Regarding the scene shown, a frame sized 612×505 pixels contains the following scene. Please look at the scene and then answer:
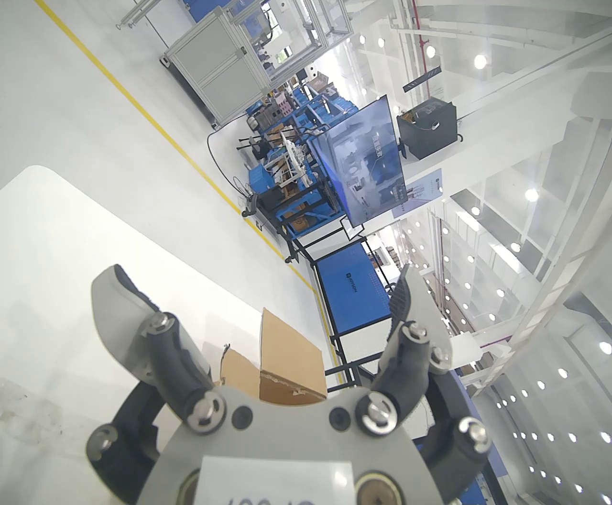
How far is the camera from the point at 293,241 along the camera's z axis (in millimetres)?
3725

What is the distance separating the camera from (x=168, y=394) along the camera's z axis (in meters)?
0.067

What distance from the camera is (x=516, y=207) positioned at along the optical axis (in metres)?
3.921

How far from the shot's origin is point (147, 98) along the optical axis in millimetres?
1862

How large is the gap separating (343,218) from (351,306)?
1324 millimetres

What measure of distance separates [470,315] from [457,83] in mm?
4908

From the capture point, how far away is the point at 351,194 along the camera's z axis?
2.796 metres

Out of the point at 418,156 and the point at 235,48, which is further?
the point at 418,156

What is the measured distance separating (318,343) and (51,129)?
295.4cm

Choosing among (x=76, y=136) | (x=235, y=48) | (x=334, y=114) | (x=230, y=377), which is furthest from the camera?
(x=334, y=114)

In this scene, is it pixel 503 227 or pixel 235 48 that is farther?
pixel 503 227

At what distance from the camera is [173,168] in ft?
5.878

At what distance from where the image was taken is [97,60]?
1.481 meters

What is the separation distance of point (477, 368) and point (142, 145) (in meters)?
7.322

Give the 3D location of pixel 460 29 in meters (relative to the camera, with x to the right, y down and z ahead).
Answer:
(2.803, -3.785, 3.415)

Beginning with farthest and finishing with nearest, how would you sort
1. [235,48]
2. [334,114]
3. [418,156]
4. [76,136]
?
[334,114] > [418,156] > [235,48] > [76,136]

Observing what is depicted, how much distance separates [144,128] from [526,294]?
6397 mm

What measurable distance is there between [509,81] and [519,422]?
22.631ft

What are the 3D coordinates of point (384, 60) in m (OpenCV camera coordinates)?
(1.872, -3.987, 4.420)

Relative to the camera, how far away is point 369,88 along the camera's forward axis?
499.6cm

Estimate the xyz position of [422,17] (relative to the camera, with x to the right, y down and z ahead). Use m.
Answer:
(2.394, -4.401, 3.812)

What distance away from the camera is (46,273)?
30.1cm

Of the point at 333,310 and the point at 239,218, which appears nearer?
the point at 239,218
